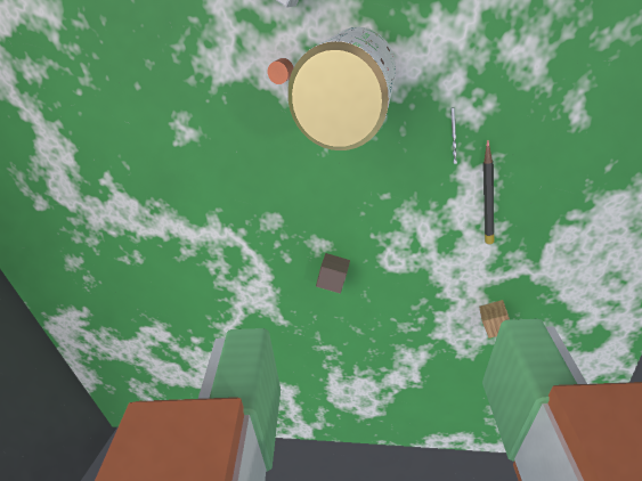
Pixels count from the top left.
Of the cap and the can, the one with less distance to the fingertips is the can.
I need to move sideways to line up with the drill bit, and the move is 99 mm to the right.
Distance from the claw tips to point x=594, y=274 is estimated at 426 mm.
Between the pencil and the cube near x=493, y=317, the end effector is closest to the pencil.
Measured along the approach axis, the fingertips are short of the block near x=332, y=272 by 283 mm.
